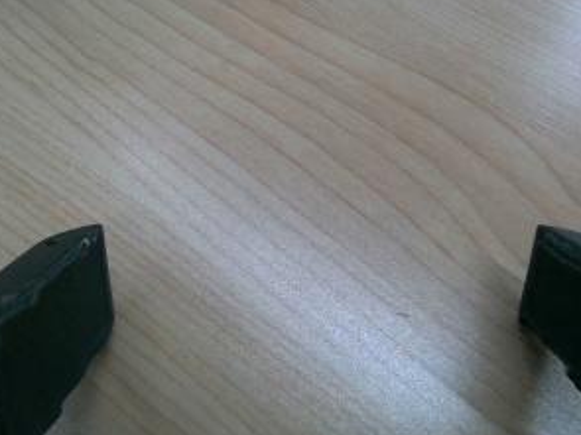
3D dist the spot at pixel (493, 174) to the spot at pixel (296, 186): 2.1 inches.
the spot at pixel (294, 321) to the spot at pixel (207, 117) straight line: 2.5 inches.
the spot at pixel (125, 207) → the spot at pixel (117, 87) length: 1.7 inches.
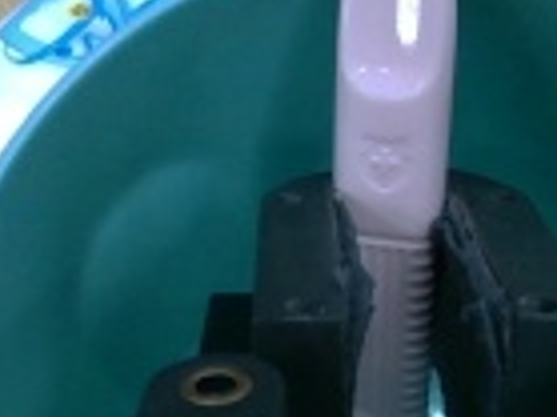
3D dist the spot at pixel (482, 130) to the spot at pixel (190, 6): 1.9 inches.
the spot at pixel (506, 206) to the spot at pixel (98, 234) straight line: 1.9 inches.
the spot at pixel (334, 406) → the spot at pixel (470, 202) length: 1.2 inches.
